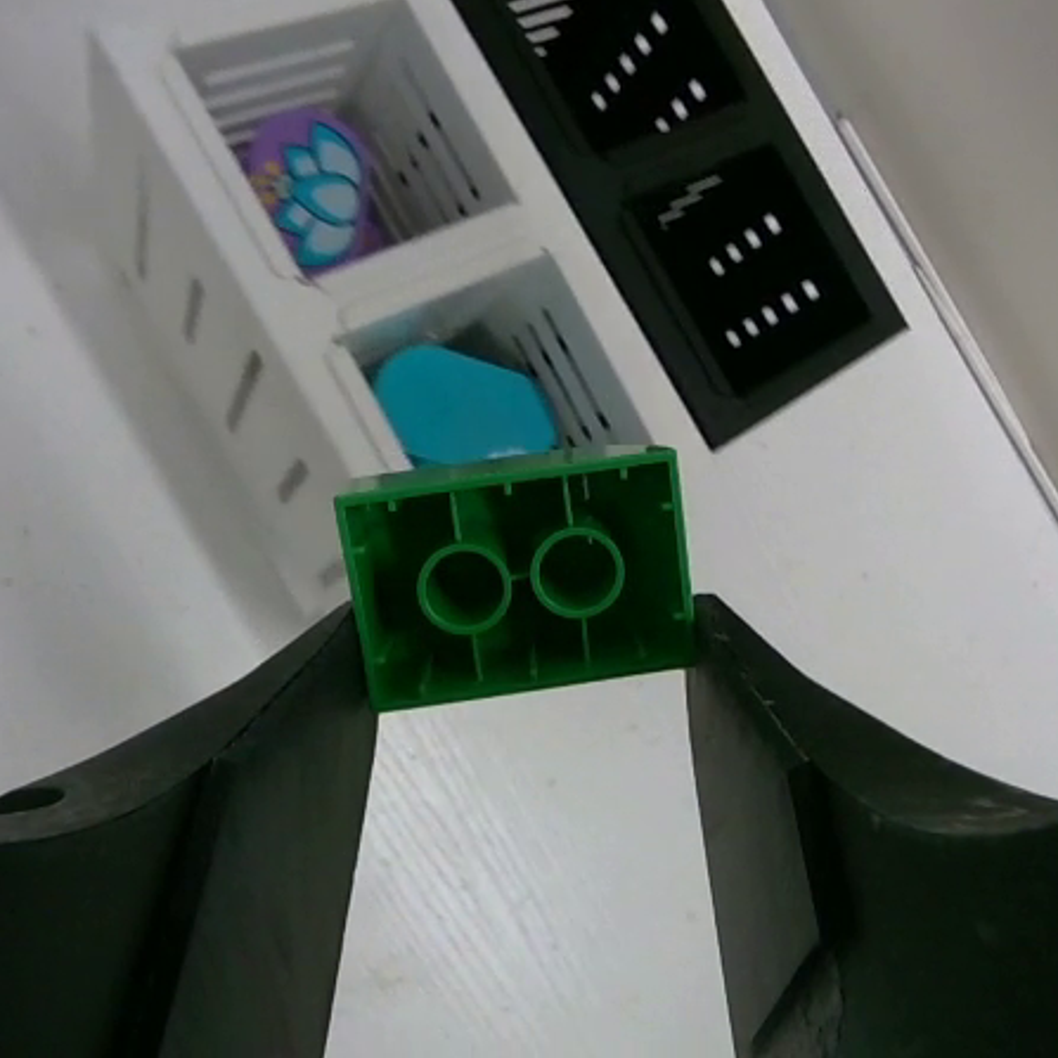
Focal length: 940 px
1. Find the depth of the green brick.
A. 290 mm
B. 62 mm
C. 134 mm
C. 134 mm
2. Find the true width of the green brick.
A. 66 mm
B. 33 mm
B. 33 mm
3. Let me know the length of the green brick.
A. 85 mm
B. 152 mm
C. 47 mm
C. 47 mm
